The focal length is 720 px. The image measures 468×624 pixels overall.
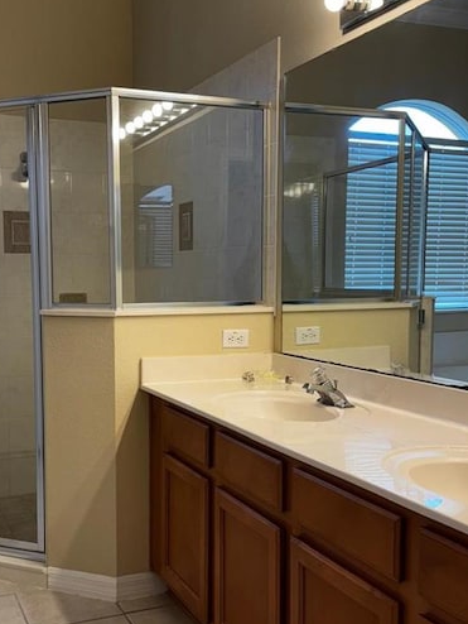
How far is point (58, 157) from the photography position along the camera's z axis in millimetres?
2885

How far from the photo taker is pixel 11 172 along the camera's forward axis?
315 cm

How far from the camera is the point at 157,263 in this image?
2.97 metres

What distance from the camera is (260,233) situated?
2.96 metres

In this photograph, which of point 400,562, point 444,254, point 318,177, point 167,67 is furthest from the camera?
point 167,67

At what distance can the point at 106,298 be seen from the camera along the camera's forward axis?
2761 millimetres

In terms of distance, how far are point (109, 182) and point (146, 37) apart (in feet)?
5.22

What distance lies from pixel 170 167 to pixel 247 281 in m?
0.58

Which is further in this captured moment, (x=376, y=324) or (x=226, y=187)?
(x=226, y=187)

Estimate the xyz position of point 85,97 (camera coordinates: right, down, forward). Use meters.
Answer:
(-0.57, -0.82, 2.74)

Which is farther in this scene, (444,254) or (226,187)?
(226,187)

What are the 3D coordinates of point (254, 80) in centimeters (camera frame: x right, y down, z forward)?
(8, -94, 296)

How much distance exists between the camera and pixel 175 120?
2.95 meters

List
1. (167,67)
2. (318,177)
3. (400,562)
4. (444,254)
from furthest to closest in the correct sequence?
(167,67)
(318,177)
(444,254)
(400,562)

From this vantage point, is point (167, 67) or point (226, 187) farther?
point (167, 67)

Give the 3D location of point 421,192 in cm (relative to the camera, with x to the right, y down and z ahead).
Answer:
(55, -35, 215)

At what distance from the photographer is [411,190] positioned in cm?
220

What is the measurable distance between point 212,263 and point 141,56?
167 centimetres

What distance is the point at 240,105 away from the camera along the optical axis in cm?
289

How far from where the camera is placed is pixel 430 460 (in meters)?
1.70

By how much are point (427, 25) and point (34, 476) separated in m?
2.26

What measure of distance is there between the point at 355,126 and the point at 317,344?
0.78 meters

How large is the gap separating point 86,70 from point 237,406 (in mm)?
2598
